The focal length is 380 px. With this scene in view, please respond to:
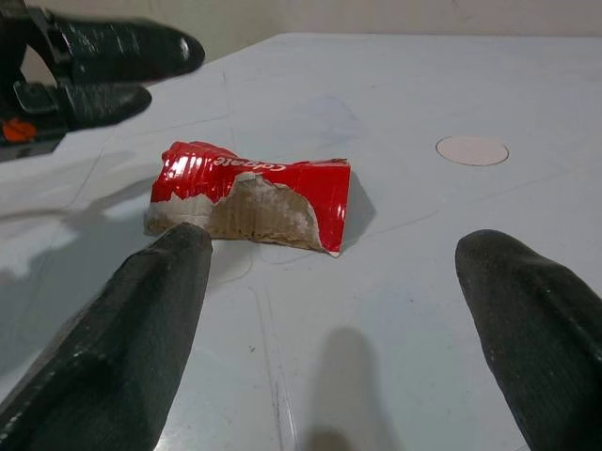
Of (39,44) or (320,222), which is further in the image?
(320,222)

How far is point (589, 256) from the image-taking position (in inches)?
7.21

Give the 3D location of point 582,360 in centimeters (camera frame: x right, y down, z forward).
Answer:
(4.3, 2.1, 5.8)

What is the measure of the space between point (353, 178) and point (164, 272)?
0.641 feet

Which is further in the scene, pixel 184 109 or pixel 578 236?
pixel 184 109

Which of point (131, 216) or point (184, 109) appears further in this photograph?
point (184, 109)

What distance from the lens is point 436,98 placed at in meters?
0.363

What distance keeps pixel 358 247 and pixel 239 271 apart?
62 millimetres

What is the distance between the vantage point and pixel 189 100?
0.415m

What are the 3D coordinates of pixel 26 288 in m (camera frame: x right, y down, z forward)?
(-0.137, 0.034, 0.191)

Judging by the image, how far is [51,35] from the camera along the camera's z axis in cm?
13.4

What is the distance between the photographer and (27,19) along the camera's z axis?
135 millimetres

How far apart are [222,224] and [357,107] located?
209 mm

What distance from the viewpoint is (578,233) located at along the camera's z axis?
0.644 feet

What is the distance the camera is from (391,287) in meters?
0.175

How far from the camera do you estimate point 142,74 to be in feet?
0.488

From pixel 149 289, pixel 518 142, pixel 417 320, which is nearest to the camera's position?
pixel 149 289

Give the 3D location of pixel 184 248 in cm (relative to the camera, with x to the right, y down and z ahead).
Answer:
(-2.5, 0.6, 8.4)

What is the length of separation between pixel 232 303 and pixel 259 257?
1.20 inches

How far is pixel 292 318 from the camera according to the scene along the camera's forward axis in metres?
0.165

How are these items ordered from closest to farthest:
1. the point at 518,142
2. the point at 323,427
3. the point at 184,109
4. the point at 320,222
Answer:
the point at 323,427 → the point at 320,222 → the point at 518,142 → the point at 184,109

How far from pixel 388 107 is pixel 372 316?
0.800ft

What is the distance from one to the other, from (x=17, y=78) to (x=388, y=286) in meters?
0.170
